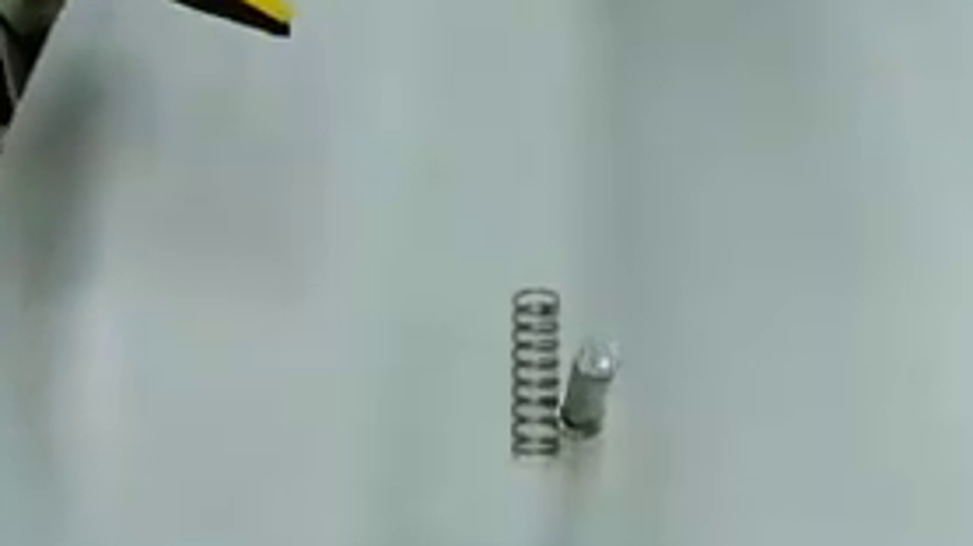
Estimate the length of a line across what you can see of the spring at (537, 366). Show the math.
Actual size ≈ 5.7 cm
Endpoints: (537, 288), (537, 456)
Apparent size = 456 - 288 = 168 px
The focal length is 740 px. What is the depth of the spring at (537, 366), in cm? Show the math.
Depth = focal length × actual size / apparent size = 740 × 5.7 / 168 = 25.1 cm
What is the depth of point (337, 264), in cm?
25.8
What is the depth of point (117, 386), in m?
0.239
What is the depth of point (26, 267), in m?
0.255
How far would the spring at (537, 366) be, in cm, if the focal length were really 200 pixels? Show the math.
Depth = focal length × actual size / apparent size = 200 × 5.7 / 168 = 6.8 cm
